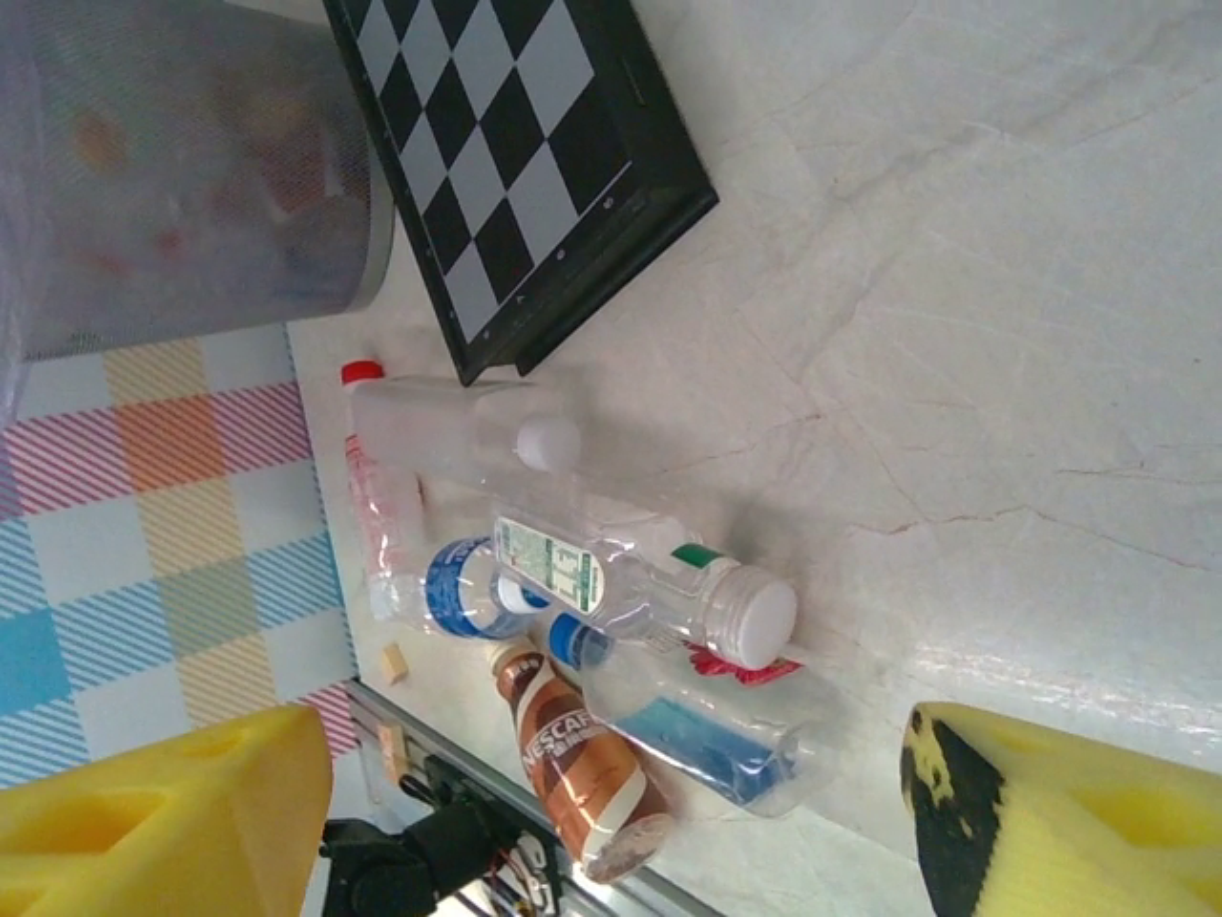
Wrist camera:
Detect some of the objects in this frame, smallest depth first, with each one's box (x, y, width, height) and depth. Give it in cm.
clear plastic bottle: [548, 615, 275, 203], 29.3 cm
clear plastic bottle: [495, 495, 303, 176], 33.3 cm
black white chessboard: [330, 0, 317, 380], 35.1 cm
brown plastic bottle: [489, 638, 185, 245], 39.1 cm
clear plastic bottle: [353, 376, 227, 117], 40.0 cm
mesh trash bin: [0, 0, 393, 401], 42.9 cm
clear plastic bottle: [342, 361, 206, 279], 44.5 cm
small wooden block: [380, 644, 29, 42], 70.9 cm
checkered cloth: [0, 327, 355, 460], 75.2 cm

